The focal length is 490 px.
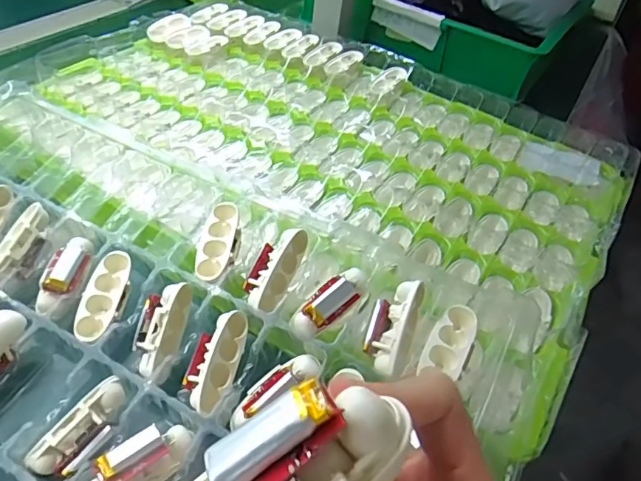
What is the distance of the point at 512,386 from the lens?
0.329 meters

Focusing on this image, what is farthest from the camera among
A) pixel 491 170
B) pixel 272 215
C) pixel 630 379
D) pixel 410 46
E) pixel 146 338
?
pixel 630 379

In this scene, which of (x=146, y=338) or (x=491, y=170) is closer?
(x=146, y=338)

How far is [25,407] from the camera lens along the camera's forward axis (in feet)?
1.007

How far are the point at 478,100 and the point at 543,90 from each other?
0.521 meters

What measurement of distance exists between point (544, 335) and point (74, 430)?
322mm

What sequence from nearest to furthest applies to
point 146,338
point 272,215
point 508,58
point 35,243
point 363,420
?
1. point 363,420
2. point 146,338
3. point 35,243
4. point 272,215
5. point 508,58

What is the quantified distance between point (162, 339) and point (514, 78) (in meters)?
0.550

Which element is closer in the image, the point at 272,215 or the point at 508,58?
the point at 272,215

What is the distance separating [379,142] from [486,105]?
0.521ft

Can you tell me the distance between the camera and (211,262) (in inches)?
13.22

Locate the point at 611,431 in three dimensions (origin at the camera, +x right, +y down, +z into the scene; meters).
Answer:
(0.794, 0.523, 1.381)

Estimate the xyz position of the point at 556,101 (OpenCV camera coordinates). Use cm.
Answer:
(46.1, -27.2, 99.5)

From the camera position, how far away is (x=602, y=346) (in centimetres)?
134.3

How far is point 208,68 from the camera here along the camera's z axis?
60.8 cm

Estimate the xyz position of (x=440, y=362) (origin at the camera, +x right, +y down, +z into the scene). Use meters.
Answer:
(0.071, 0.073, 0.297)

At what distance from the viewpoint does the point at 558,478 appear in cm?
109.1

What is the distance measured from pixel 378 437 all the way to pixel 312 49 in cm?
58.4

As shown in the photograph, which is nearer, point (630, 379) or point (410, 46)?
point (410, 46)

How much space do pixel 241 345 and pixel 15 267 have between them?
0.562 feet

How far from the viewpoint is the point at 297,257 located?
341mm

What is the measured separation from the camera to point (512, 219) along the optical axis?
469 mm

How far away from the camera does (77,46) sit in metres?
0.570
